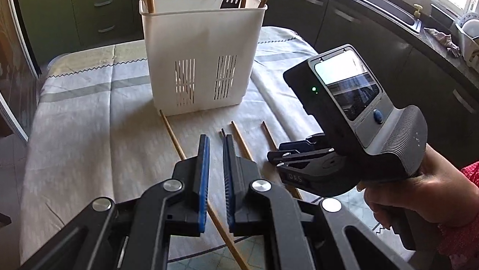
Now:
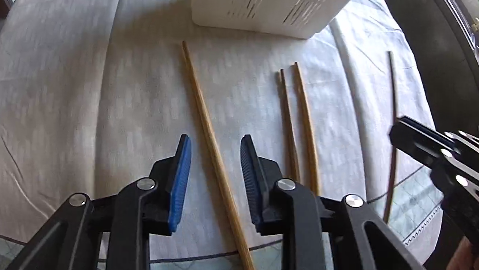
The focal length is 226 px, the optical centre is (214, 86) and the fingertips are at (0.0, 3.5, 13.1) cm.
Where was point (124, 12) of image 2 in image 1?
[115, 118]
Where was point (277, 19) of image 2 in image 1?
[211, 98]
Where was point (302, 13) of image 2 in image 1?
[225, 89]
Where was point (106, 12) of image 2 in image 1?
[104, 119]
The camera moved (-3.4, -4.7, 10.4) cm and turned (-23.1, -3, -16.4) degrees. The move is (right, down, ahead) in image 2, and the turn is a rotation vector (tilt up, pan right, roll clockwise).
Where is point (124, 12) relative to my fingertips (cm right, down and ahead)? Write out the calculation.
Same point in image 1: (115, 118)
Lens distortion: too large to triangulate
Depth ≈ 19.2 cm
Right of the camera ≈ -8.5 cm
Down from the camera ≈ -7.0 cm
From the fingertips = (right, down, depth) - fingertips = (-8.5, -7.0, 19.2) - (0.0, 3.5, 13.1) = (-8.5, -10.5, 6.1) cm
Would the fingertips close on that exact spot? no
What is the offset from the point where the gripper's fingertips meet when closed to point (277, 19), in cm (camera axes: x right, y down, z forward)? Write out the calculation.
Same point in image 1: (211, 98)
Lens distortion: too large to triangulate
Depth ≈ 19.3 cm
Right of the camera ≈ 5.7 cm
Down from the camera ≈ -6.1 cm
From the fingertips = (right, down, depth) - fingertips = (5.7, -6.1, 19.3) - (0.0, 3.5, 13.1) = (5.7, -9.6, 6.2) cm
Would the fingertips close on that exact spot? no
